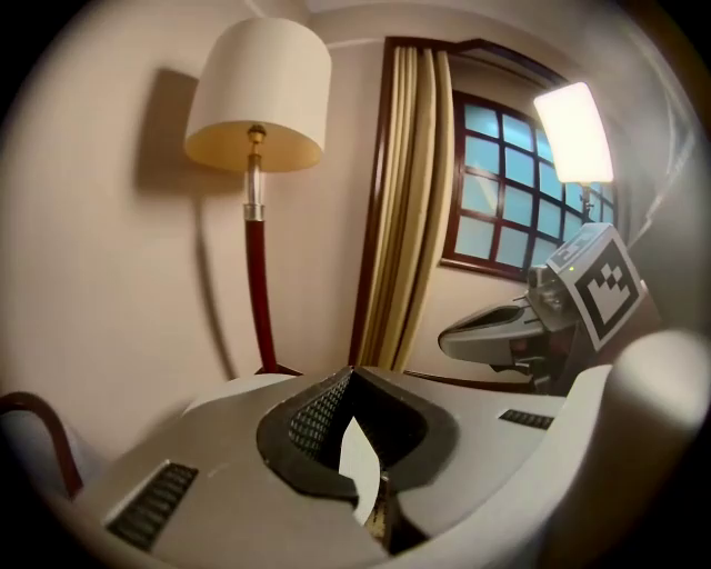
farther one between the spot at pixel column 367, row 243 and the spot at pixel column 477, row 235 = the spot at pixel column 477, row 235
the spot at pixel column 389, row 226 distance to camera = 716 millimeters
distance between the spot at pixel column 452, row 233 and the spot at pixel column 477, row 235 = 157 millimeters
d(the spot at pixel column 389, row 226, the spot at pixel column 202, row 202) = 769 millimeters
